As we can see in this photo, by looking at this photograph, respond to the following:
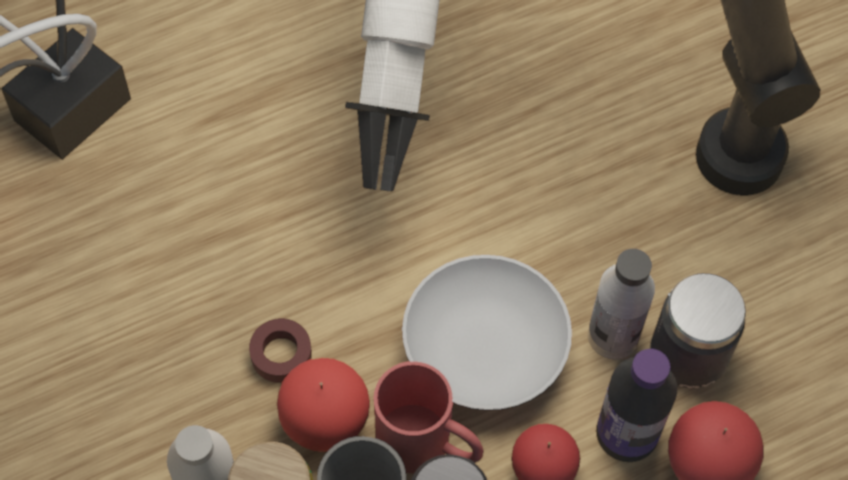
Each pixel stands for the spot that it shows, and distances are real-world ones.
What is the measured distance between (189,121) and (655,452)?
56.0cm

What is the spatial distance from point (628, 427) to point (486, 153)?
13.63 inches

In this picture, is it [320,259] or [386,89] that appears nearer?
[386,89]

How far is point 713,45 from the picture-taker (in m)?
1.60

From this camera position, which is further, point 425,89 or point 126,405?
point 425,89

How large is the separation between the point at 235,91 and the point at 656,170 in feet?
1.40

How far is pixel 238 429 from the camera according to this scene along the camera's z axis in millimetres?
1401

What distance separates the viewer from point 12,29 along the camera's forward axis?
56.63 inches

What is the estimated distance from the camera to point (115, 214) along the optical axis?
150.2cm

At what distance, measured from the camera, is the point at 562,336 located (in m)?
1.41

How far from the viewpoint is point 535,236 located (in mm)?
1497

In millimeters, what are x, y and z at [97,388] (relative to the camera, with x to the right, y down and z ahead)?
(-297, 135, 1418)

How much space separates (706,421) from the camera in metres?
1.33

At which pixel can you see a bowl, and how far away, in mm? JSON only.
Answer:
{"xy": [489, 330], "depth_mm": 1446}

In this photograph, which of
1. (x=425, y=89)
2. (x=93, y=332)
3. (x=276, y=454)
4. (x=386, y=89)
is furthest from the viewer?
(x=425, y=89)

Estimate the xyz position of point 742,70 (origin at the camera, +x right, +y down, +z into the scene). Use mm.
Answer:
(280, -149, 1373)

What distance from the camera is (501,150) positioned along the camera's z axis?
154.2cm

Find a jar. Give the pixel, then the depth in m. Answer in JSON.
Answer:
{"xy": [700, 328], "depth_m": 1.344}

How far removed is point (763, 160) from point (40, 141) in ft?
2.31
